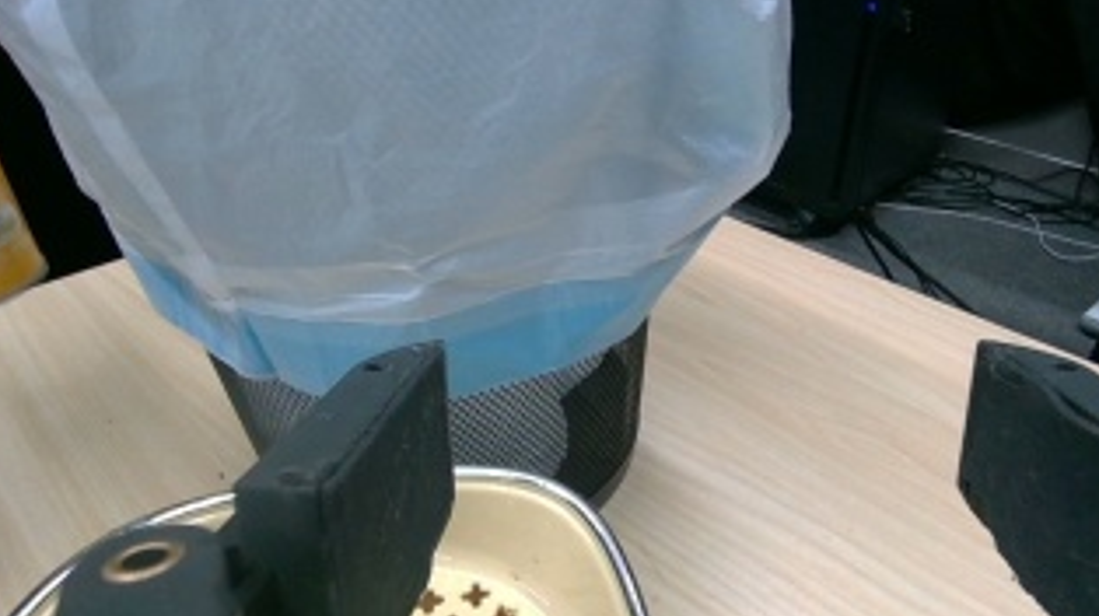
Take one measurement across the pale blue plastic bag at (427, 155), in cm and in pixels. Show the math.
Physical size ≈ 19.8 cm
Edge pixels: (68, 155), (775, 155)
Apparent size = 775 - 68 = 707 px
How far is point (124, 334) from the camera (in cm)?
47.5
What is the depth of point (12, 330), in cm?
47.4
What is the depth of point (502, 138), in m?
0.192
